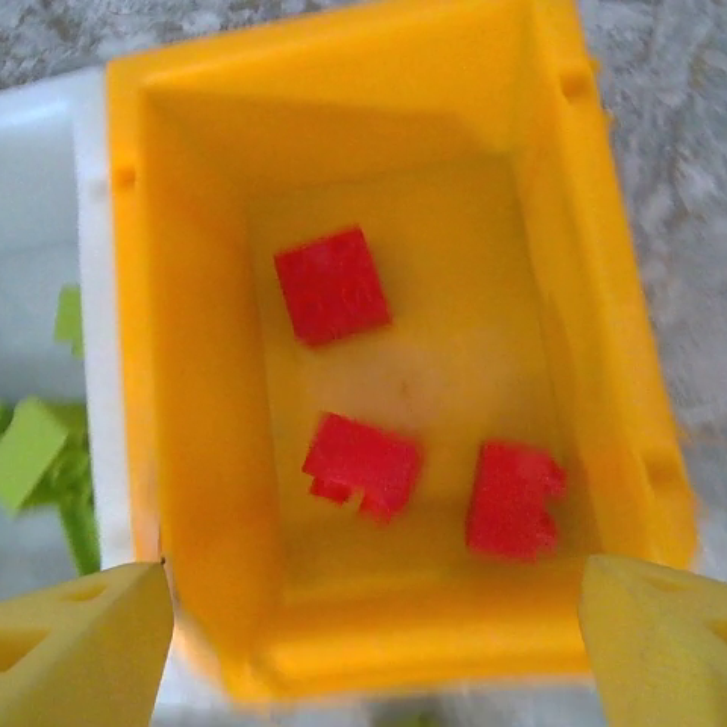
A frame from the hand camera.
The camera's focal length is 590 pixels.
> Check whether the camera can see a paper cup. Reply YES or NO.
NO
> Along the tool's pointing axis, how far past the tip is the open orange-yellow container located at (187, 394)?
2.6 inches
